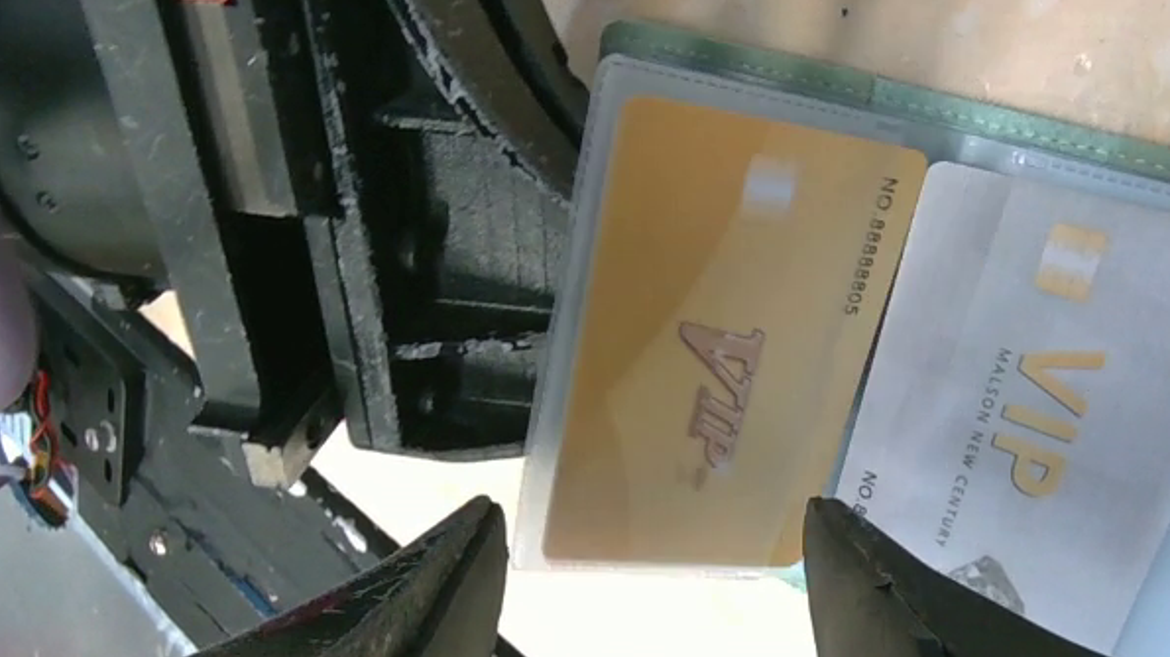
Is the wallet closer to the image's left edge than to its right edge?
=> no
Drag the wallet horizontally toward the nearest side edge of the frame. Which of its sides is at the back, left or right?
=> left
